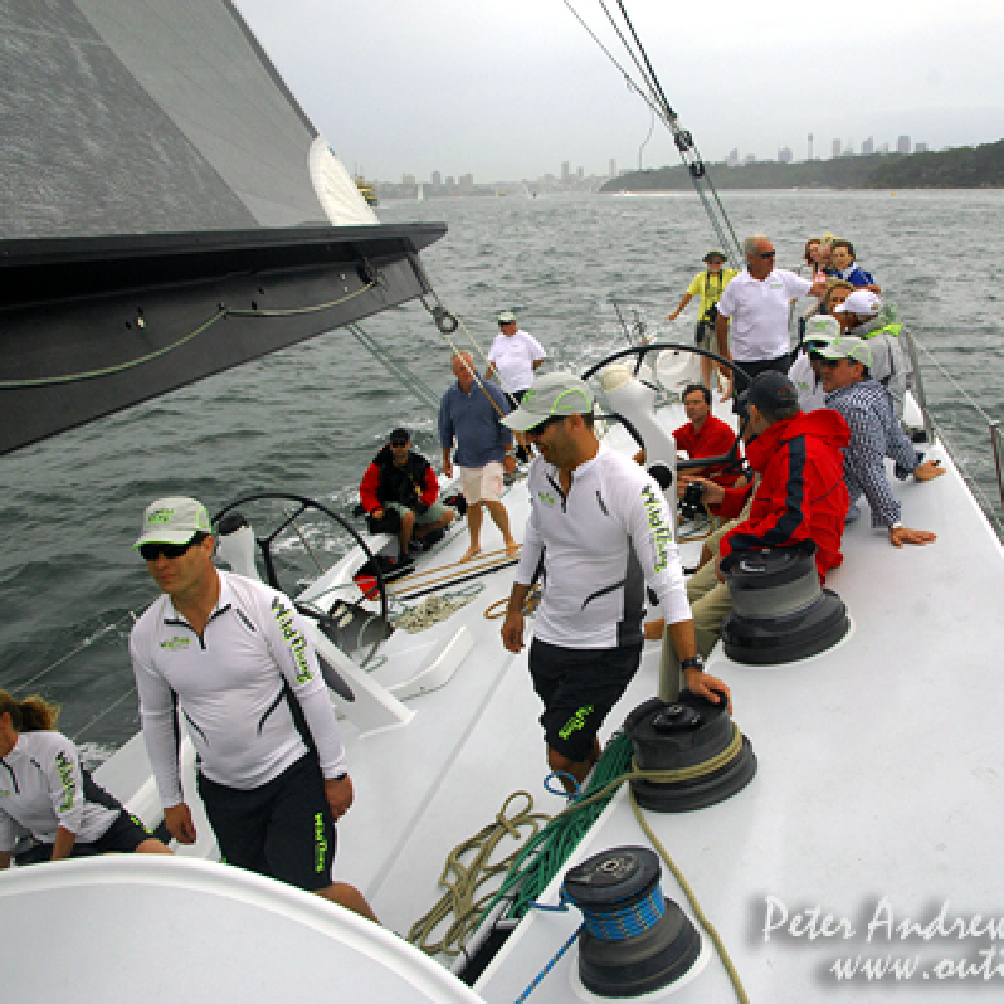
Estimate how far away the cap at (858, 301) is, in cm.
545.0
